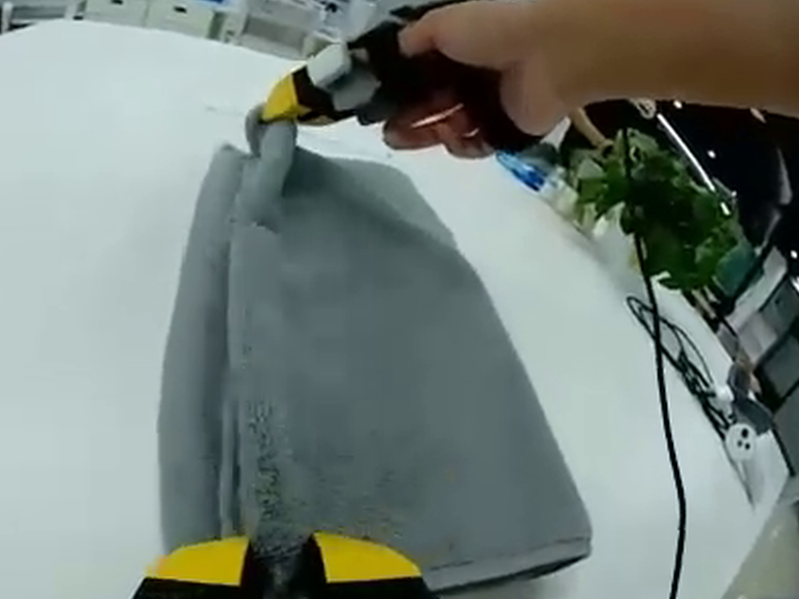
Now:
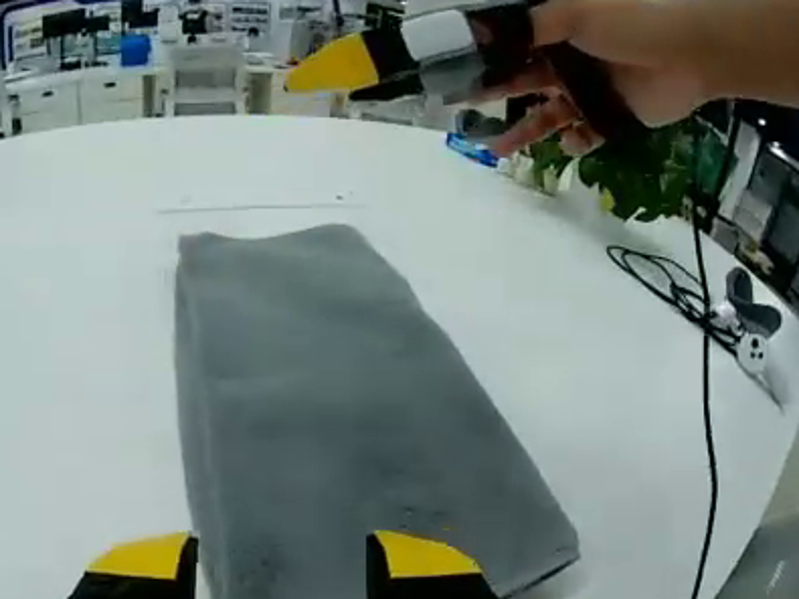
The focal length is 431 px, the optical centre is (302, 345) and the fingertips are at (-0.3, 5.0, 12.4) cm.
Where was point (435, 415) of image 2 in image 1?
[466, 363]
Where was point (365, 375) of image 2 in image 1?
[404, 307]
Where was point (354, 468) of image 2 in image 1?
[386, 393]
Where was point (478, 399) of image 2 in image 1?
[508, 358]
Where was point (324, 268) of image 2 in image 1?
[375, 198]
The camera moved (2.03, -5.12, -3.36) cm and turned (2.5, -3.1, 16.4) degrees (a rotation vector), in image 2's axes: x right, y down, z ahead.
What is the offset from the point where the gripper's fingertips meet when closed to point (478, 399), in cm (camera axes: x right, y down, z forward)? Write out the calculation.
Same point in image 1: (508, 358)
Lens distortion: too large to triangulate
Estimated depth ≈ 25.7 cm
Right of the camera ≈ 11.2 cm
Down from the camera ≈ 3.4 cm
From the fingertips = (right, down, depth) − fingertips = (11.2, 3.4, 25.7) − (-0.3, 5.0, 12.4) = (11.5, -1.6, 13.3) cm
Would closing now pinch that exact spot? no
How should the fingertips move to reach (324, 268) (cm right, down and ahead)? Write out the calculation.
Same point in image 1: (375, 198)
Lens distortion: too large to triangulate
Estimated depth ≈ 36.5 cm
Right of the camera = (x − centre x) × depth ÷ focal length = (324 − 302) × 36.5 ÷ 431 = 1.9 cm
Down from the camera = (y − centre y) × depth ÷ focal length = (268 − 345) × 36.5 ÷ 431 = -6.5 cm
From the fingertips = (right, down, depth) − fingertips = (1.9, -6.5, 36.5) − (-0.3, 5.0, 12.4) = (2.2, -11.5, 24.1) cm
Would closing now pinch that exact spot? no
